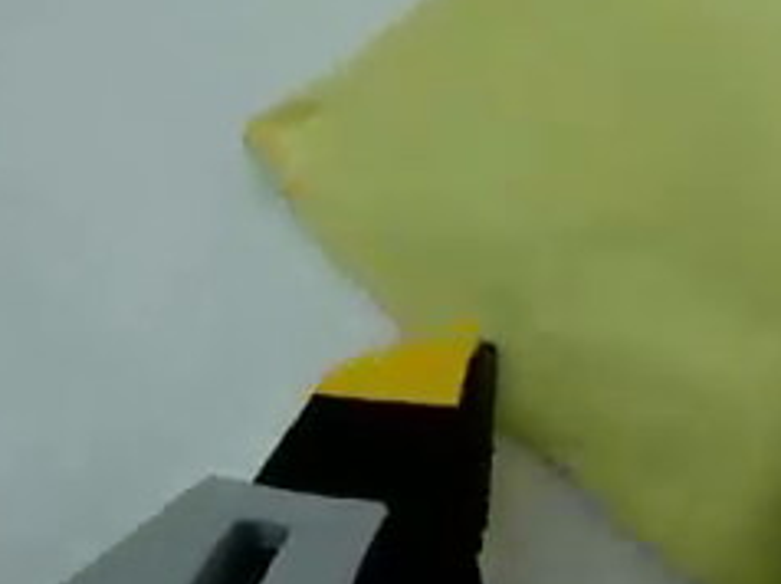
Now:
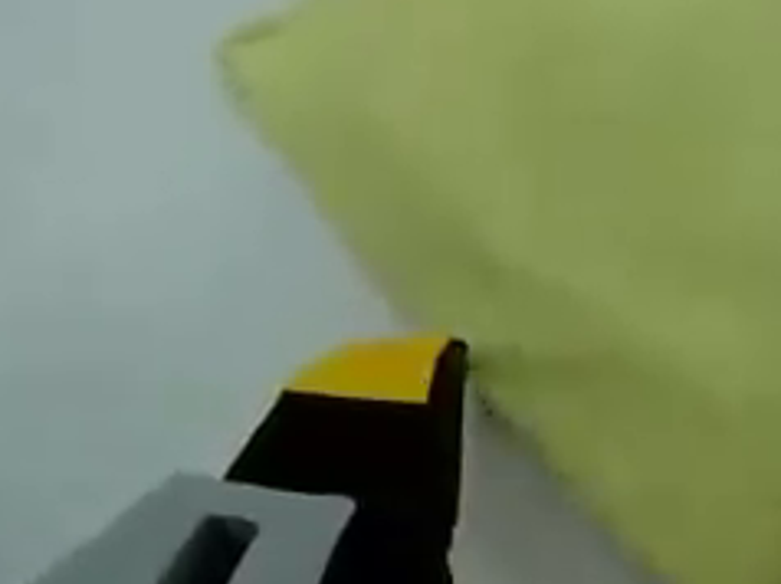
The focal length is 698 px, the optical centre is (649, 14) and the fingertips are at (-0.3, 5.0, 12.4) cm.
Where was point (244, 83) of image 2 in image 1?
[281, 169]
